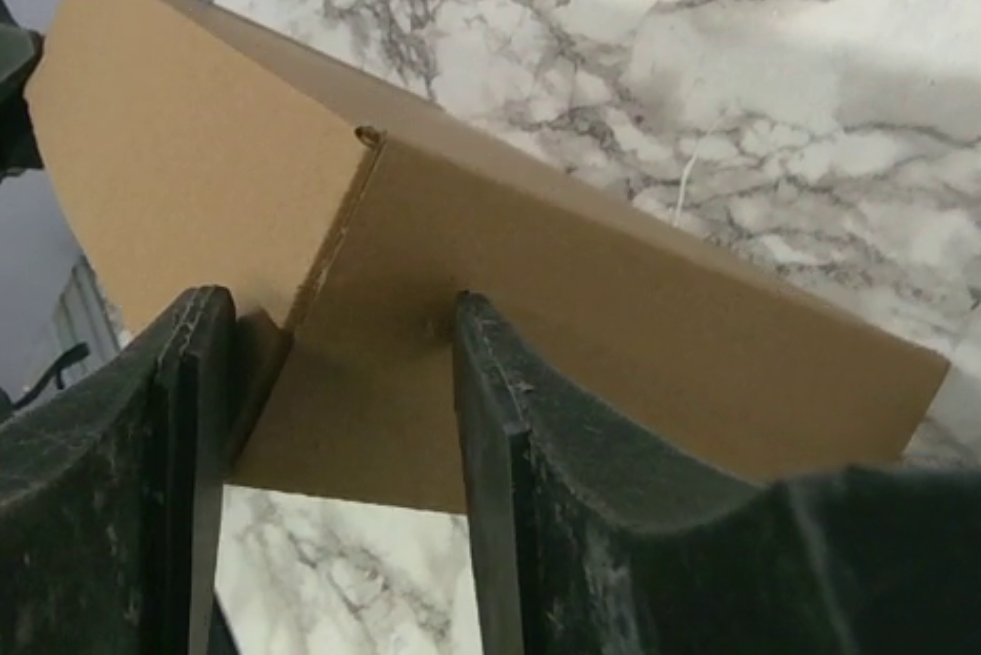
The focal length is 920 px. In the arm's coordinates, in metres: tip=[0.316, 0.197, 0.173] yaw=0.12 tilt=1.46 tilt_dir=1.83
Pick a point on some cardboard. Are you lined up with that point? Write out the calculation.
Cardboard: at (259, 175)
Where the gripper would land if it went straight down: (348, 309)
Error right in the image ≈ -0.006 m
Error up in the image ≈ 0.023 m
Image right, in the arm's axes = (cos(yaw), sin(yaw)) = (cos(0.12), sin(0.12)) = (0.993, 0.120)
Image up, in the arm's axes = (-sin(yaw), cos(yaw)) = (-0.120, 0.993)
Move = error right * image right + error up * image up = -0.006 * (0.993, 0.120) + 0.023 * (-0.120, 0.993) = (-0.009, 0.022) m
New position = tip + move = (0.316, 0.197) + (-0.009, 0.022) = (0.307, 0.219) m
Length of the move = sqrt((-0.009)^2 + 0.022^2) = 0.024 m
Lined up (within 0.02 m)? 0.024 >= 0.02, so no
